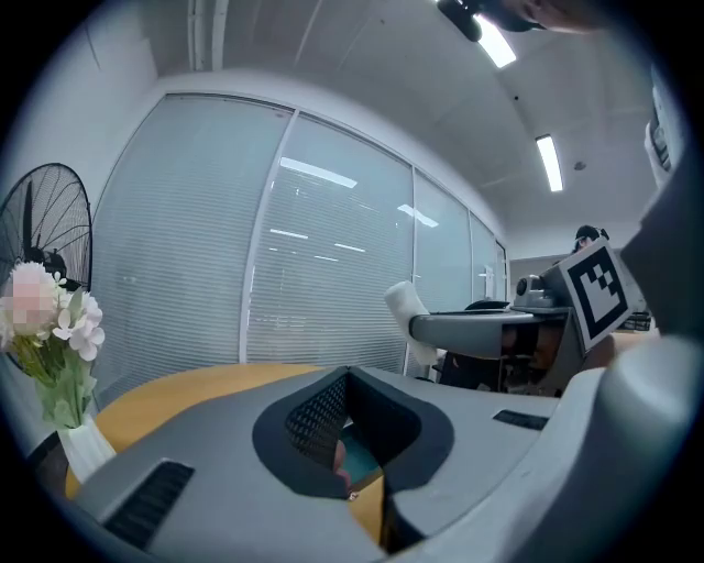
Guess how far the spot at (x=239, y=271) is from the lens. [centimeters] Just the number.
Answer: 71.9
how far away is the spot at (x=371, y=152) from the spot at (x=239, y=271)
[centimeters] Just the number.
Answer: 133.5
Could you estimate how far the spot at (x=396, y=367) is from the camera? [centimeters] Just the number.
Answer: 118.4
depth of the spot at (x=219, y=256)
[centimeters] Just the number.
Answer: 67.5
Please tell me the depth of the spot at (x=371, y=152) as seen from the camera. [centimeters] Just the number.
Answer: 117.9
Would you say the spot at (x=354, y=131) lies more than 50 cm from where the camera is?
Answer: Yes
